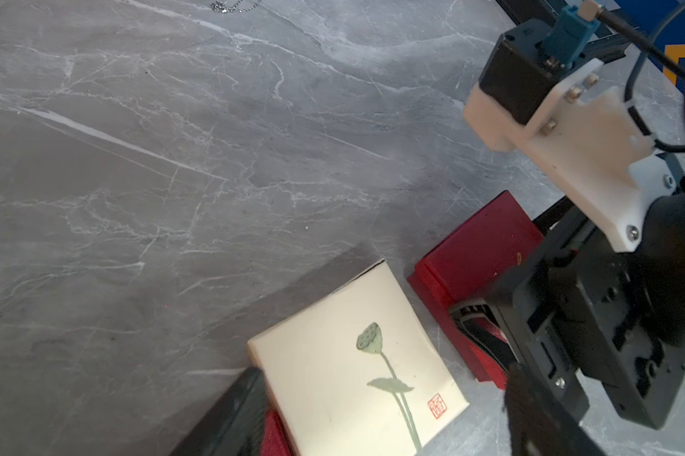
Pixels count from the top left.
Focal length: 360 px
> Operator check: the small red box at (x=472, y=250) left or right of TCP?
right
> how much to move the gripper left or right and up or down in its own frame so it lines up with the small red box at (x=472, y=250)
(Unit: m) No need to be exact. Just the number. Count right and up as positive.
0.06, -0.06
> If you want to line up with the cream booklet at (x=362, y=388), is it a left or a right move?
left
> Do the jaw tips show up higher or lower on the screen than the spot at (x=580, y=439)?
higher
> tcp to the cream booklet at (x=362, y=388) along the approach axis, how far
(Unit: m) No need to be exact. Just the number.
0.06
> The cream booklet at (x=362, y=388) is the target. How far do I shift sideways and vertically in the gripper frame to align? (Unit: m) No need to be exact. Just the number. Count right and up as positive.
-0.01, -0.09
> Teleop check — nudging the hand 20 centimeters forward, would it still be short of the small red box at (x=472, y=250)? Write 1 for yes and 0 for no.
0
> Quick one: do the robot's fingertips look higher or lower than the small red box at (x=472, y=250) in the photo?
lower
